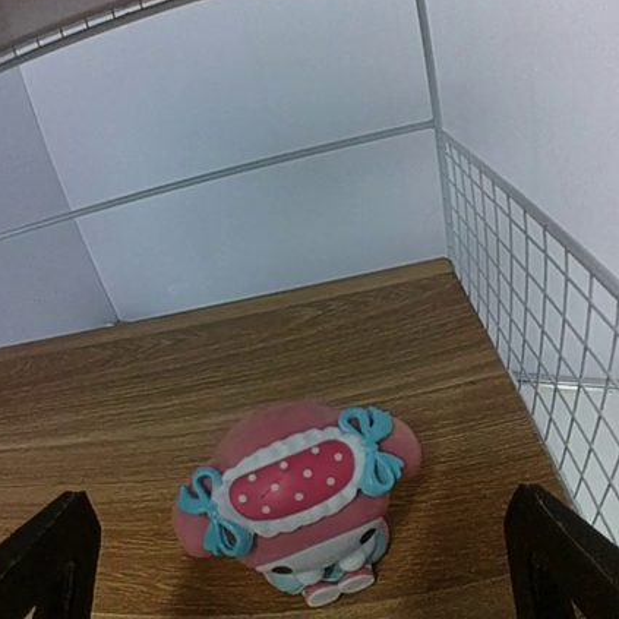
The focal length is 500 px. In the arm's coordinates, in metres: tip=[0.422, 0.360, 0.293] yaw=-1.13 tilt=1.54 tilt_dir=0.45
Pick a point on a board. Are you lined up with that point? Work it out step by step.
Board: pixel (212, 356)
Where the gripper would land if lowered straight down: (300, 525)
Offset right in the picture ≈ -0.050 m
Offset up in the picture ≈ 0.123 m
Picture right, in the arm's axes = (cos(yaw), sin(yaw)) = (cos(-1.13), sin(-1.13)) = (0.427, -0.904)
Picture up, in the arm's axes = (-sin(yaw), cos(yaw)) = (0.904, 0.427)
Move = offset right × picture right + offset up × picture up = -0.050 × (0.427, -0.904) + 0.123 × (0.904, 0.427) = (0.090, 0.098) m
Goal = tip + move = (0.422, 0.360) + (0.090, 0.098) = (0.512, 0.458) m
Length of the move = √(0.090² + 0.098²) = 0.133 m
Lined up (within 0.02 m)? 0.133 ≥ 0.02, so no
